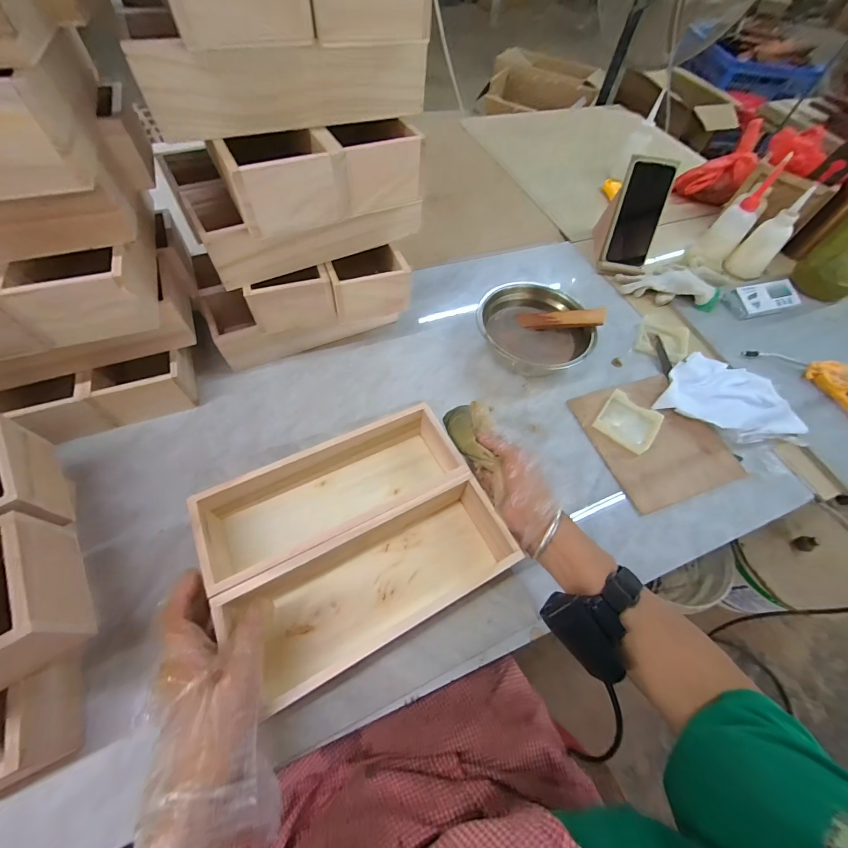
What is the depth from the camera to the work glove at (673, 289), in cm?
66.6
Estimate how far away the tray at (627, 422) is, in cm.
50.2
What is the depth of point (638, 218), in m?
0.649
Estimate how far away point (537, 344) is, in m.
0.511
